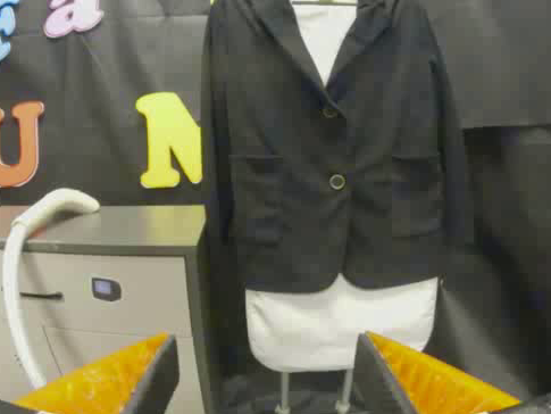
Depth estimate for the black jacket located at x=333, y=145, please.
559 millimeters.
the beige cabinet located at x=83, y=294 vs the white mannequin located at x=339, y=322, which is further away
The white mannequin.
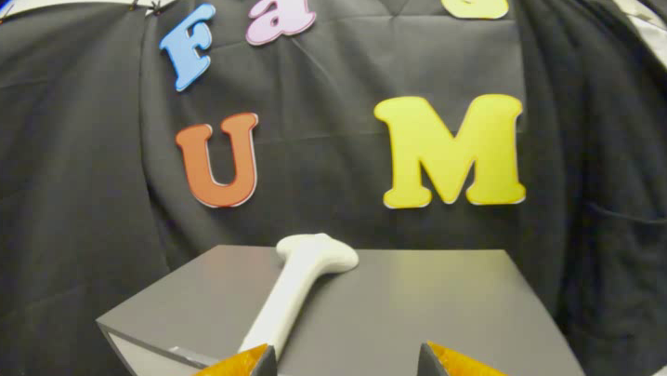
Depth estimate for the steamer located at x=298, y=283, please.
301 millimeters.
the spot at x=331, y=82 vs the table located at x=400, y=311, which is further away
The spot at x=331, y=82.
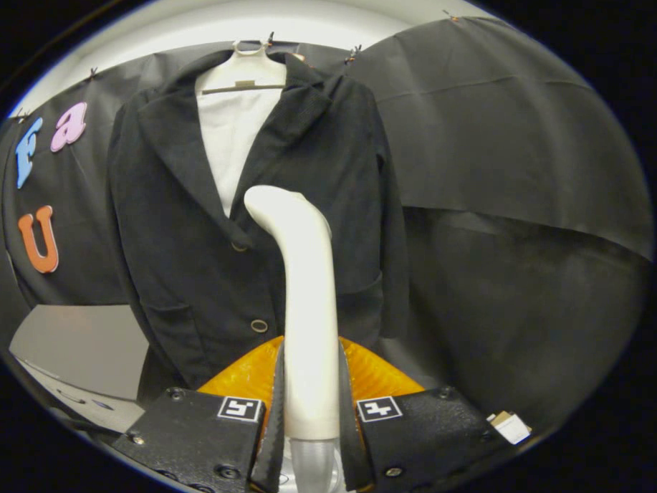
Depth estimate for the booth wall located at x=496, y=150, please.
349 millimeters.
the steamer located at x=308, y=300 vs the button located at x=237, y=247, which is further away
The button.
